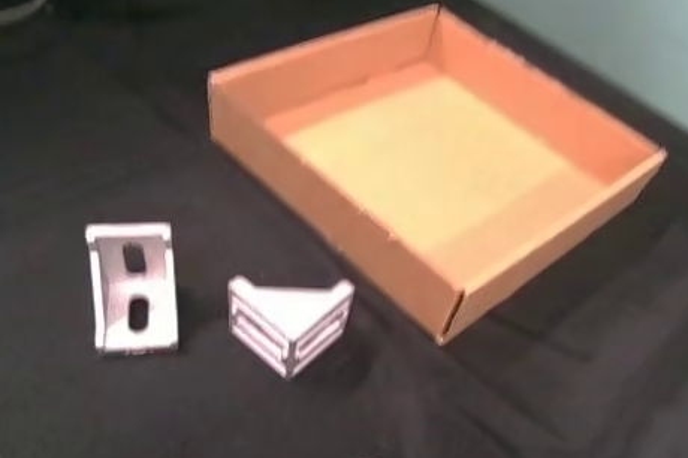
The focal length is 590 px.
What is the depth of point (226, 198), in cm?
33.4
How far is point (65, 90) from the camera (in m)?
0.370
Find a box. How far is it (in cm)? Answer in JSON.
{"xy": [332, 235], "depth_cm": 31.8}
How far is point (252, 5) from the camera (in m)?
0.477
